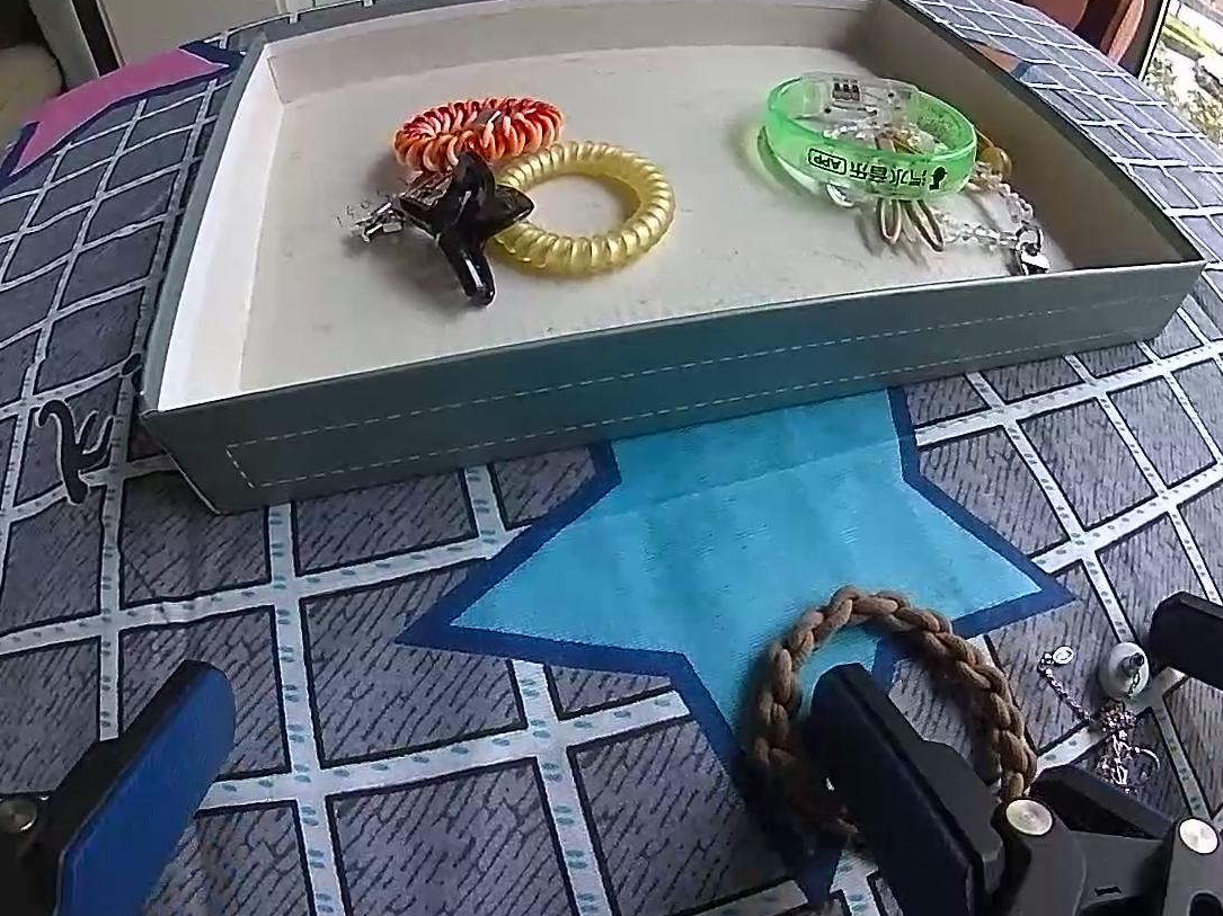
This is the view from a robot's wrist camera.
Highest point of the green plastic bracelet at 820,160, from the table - 2.6 cm
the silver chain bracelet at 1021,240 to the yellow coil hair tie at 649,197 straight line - 12.7 cm
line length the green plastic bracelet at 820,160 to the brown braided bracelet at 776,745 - 16.4 cm
